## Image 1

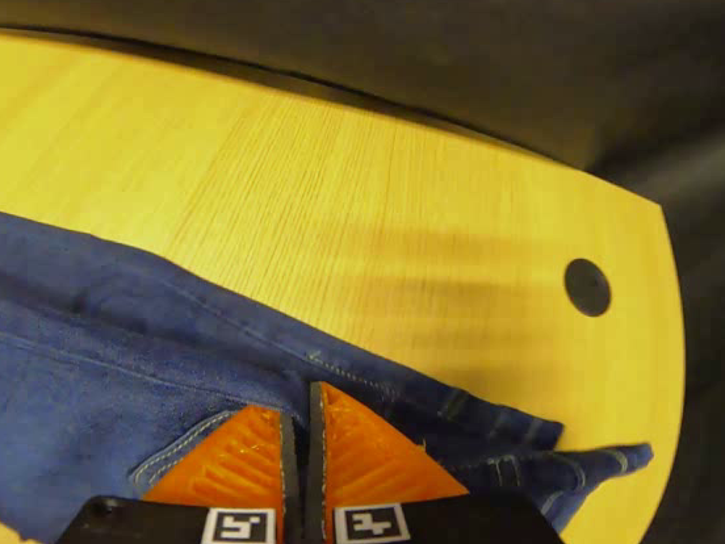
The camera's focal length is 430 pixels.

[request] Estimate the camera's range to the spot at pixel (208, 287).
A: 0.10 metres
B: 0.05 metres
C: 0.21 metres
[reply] C
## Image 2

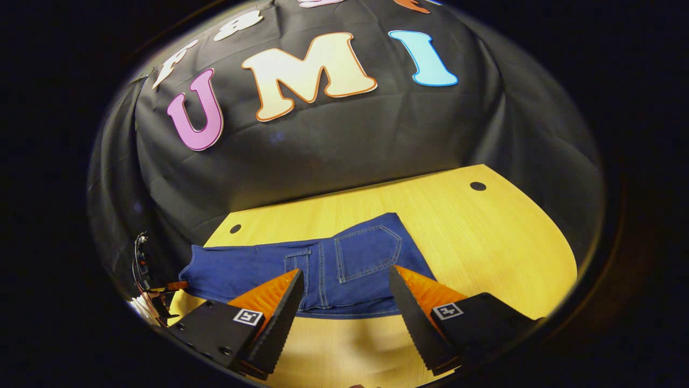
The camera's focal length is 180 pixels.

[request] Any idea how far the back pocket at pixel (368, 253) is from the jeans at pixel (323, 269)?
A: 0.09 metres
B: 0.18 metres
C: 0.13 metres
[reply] A
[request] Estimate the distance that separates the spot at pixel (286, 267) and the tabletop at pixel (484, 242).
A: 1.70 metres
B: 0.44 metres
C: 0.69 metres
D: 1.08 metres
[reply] B
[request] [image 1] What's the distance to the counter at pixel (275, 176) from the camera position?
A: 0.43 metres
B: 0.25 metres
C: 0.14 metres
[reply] B
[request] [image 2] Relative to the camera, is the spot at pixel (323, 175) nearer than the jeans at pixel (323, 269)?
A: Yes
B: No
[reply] B
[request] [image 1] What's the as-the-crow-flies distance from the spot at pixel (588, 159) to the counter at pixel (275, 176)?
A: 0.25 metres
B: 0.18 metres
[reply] A
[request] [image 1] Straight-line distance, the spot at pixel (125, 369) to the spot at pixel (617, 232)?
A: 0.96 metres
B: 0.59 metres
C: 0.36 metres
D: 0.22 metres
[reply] C
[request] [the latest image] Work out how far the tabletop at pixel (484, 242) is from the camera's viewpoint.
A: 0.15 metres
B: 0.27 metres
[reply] B
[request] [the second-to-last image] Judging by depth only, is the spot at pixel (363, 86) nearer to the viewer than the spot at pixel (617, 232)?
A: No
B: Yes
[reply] B
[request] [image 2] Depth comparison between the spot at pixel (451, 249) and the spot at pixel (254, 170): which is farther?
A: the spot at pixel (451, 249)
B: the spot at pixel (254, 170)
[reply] B
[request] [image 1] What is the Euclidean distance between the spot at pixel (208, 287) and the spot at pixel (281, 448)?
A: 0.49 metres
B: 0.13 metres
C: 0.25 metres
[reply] B
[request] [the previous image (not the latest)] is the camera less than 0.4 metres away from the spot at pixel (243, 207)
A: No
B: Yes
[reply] B
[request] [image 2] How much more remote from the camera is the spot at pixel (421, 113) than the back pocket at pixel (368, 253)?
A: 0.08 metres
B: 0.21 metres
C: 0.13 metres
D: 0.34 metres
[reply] C
